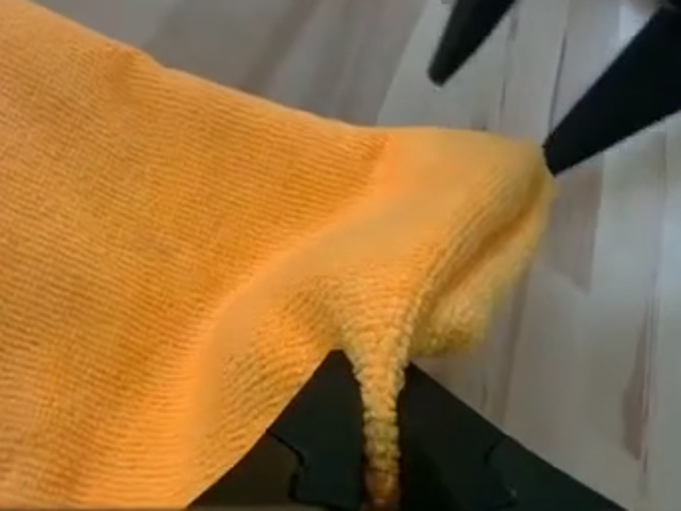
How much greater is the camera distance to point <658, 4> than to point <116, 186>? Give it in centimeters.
Approx. 30 cm
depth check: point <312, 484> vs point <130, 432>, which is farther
Point <130, 432>
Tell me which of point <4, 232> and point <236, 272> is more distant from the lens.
Point <236, 272>
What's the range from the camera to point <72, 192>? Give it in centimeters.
Approx. 17 cm
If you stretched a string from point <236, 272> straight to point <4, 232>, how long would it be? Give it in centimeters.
Approx. 6 cm
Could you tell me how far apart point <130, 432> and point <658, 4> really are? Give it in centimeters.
Approx. 48 cm
